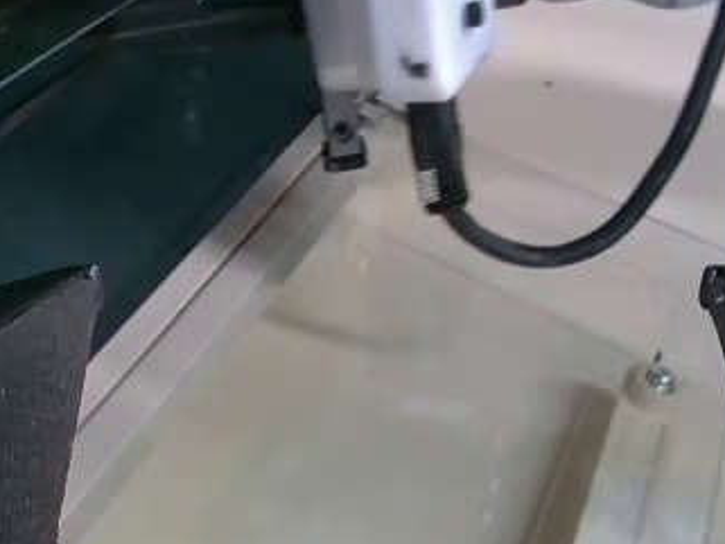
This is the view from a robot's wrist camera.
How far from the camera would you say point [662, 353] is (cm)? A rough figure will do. 31
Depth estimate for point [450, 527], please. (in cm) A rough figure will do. 25
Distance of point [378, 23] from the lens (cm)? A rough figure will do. 18
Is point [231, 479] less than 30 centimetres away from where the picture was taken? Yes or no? yes
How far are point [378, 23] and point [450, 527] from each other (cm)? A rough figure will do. 14
